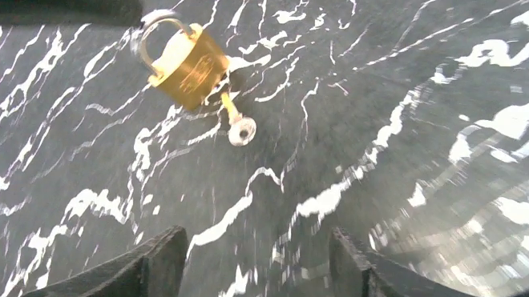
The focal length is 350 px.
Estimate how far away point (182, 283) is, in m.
0.228
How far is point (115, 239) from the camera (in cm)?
25.4
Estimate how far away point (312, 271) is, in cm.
20.1
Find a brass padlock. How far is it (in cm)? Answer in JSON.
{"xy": [189, 69], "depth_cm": 22.6}
